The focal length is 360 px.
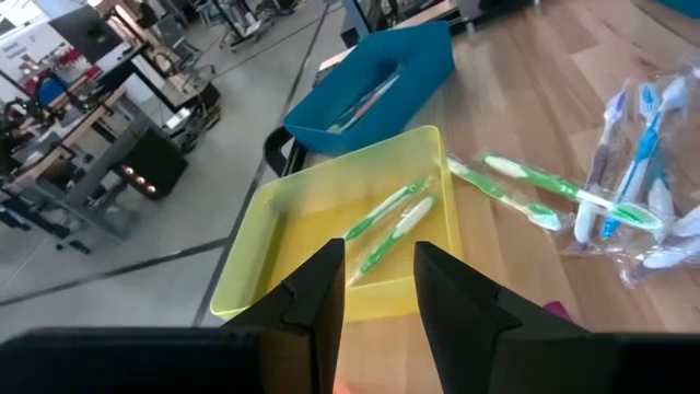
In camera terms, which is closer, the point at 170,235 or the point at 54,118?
the point at 170,235

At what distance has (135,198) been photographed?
3.541 metres

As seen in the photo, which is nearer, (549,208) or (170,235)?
(549,208)

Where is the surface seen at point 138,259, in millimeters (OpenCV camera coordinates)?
(-1599, 448, 2627)

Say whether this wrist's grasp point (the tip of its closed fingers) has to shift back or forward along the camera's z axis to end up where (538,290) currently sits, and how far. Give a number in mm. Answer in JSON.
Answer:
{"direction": "forward", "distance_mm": 165}

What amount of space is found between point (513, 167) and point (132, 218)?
360.4cm

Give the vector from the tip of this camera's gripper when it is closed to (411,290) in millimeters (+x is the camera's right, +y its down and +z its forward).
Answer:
(38, 53, 172)

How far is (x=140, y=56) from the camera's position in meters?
3.767

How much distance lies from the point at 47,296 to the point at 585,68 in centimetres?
398.7

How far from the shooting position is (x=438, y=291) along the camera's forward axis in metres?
0.086

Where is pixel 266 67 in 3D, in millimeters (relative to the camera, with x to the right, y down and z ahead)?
(-1056, -1636, 4347)

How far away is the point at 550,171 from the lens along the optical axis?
343mm

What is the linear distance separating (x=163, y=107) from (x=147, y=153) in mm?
1263

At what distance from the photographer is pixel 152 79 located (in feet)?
13.377

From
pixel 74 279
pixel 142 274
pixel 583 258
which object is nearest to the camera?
pixel 583 258

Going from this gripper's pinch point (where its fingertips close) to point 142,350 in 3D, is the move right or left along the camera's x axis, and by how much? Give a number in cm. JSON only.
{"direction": "left", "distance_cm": 3.1}

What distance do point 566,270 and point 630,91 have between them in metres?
0.201

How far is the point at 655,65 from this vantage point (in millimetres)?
364

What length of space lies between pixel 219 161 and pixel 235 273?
2.944 meters

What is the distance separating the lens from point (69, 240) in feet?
10.076

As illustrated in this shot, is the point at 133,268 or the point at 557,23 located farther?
the point at 133,268

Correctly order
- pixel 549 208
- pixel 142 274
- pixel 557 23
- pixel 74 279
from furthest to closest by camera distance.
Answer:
pixel 74 279 > pixel 142 274 > pixel 557 23 > pixel 549 208

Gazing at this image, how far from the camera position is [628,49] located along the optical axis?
398mm

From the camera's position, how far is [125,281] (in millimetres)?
2509

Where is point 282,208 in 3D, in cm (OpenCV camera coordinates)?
(-9.7, 1.2, 49.4)

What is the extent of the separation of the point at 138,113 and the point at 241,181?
4.859 ft

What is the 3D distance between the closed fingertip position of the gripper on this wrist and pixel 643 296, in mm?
232
